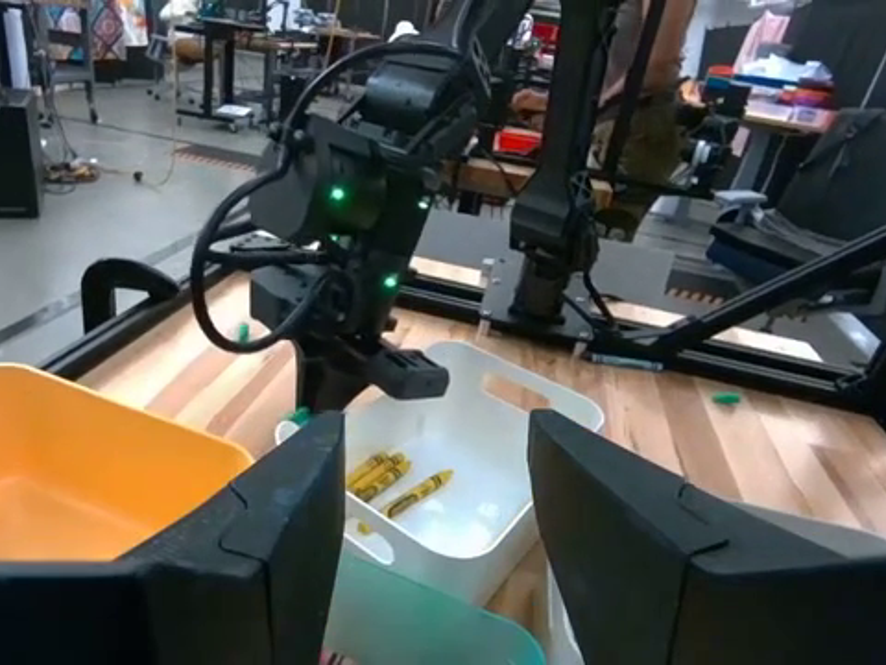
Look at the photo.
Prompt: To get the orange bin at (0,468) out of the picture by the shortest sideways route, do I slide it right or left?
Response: left

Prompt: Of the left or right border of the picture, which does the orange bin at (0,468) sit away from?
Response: right

